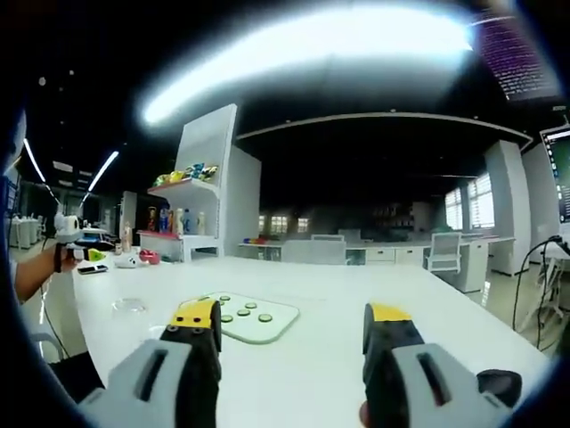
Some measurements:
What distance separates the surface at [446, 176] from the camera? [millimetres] 3369 millimetres
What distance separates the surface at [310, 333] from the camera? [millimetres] 326 millimetres
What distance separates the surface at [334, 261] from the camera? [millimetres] 1156 millimetres
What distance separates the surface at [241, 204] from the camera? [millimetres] 3617 millimetres
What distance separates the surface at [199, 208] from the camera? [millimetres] 1356 millimetres
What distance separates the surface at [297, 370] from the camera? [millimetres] 206 millimetres
